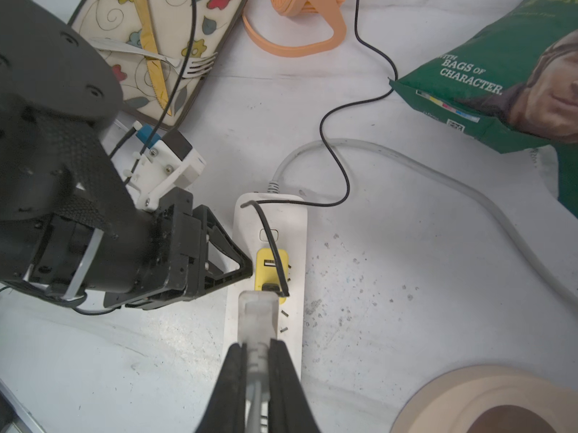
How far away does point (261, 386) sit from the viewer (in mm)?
79

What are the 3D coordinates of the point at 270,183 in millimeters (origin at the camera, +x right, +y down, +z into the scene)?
(-23, -35, 274)

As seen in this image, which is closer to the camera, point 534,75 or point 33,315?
point 534,75

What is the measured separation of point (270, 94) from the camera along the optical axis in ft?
0.975

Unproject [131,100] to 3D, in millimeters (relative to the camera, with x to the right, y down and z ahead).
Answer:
(-193, -132, 275)

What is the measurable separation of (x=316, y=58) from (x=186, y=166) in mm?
216

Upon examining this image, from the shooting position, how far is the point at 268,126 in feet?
0.951

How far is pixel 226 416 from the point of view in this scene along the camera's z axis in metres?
0.059

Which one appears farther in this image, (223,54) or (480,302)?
(223,54)

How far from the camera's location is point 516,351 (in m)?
0.259

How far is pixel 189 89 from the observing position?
0.921 feet

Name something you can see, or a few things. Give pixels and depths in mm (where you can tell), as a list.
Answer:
- yellow adapter [267, 263]: 216 mm
- white plug [255, 307]
- power strip [294, 232]: 261 mm

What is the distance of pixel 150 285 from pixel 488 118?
0.900 feet

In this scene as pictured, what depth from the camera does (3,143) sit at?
0.074 meters

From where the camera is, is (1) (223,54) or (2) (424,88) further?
(1) (223,54)

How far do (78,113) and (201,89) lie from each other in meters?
0.253

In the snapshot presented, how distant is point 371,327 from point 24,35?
11.76 inches

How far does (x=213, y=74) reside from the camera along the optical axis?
0.301 m
